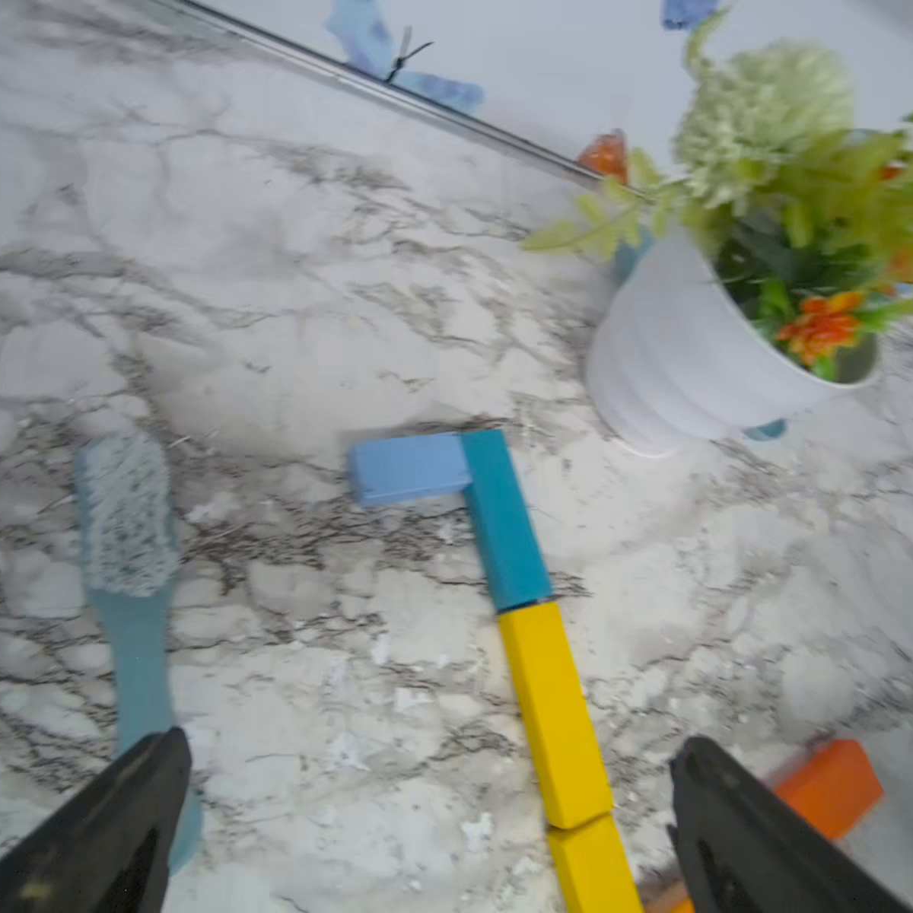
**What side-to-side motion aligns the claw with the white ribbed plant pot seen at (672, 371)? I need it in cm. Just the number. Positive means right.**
13.4

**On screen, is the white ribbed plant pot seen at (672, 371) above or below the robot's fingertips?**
above

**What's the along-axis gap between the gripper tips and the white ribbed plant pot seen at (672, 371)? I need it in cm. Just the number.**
20.3

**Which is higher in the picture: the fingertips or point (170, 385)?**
point (170, 385)

